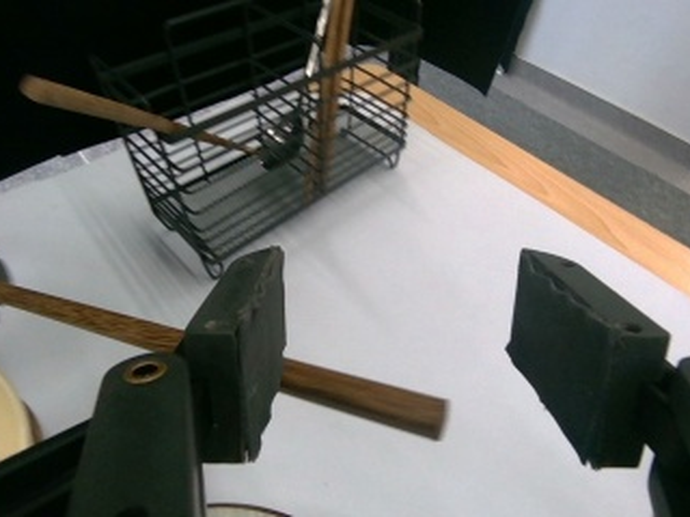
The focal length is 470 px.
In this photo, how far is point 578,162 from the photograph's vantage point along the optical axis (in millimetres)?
1491

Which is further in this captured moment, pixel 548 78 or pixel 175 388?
pixel 548 78

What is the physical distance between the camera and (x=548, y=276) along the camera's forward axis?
84 millimetres

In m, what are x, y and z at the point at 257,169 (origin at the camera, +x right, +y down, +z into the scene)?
(-0.077, -0.079, 0.417)

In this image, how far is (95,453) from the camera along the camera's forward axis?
2.06 inches

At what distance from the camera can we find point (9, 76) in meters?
0.97

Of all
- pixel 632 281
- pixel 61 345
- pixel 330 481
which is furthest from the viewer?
pixel 632 281

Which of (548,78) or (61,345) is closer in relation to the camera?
(61,345)

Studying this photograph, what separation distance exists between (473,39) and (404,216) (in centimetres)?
114.7

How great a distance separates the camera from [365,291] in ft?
1.11

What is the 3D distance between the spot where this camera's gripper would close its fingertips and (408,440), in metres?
0.19

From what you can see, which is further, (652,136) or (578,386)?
(652,136)

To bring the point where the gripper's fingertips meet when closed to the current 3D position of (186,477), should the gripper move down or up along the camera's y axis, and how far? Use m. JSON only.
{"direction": "down", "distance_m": 0.017}

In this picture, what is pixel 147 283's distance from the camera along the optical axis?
337 mm

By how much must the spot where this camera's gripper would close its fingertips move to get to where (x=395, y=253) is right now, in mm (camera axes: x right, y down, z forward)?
(27, -10, 251)

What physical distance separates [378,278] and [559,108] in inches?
64.39

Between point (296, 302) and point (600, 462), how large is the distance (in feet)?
0.88

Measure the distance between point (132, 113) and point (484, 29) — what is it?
131.1 centimetres

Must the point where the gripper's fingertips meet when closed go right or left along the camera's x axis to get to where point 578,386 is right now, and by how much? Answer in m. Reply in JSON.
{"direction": "right", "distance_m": 0.026}

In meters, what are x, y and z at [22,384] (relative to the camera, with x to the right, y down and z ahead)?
(-0.194, 0.076, 0.286)

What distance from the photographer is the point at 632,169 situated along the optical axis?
1480 millimetres

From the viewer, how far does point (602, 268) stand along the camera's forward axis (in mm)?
361

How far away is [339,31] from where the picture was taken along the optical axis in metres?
0.35

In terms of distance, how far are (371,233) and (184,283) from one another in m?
0.15

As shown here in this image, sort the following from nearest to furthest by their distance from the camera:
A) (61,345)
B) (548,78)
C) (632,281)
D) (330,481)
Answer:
(330,481) → (61,345) → (632,281) → (548,78)

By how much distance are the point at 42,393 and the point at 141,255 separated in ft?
0.37

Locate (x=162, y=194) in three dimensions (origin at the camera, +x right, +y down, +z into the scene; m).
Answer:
(-0.135, -0.047, 0.352)
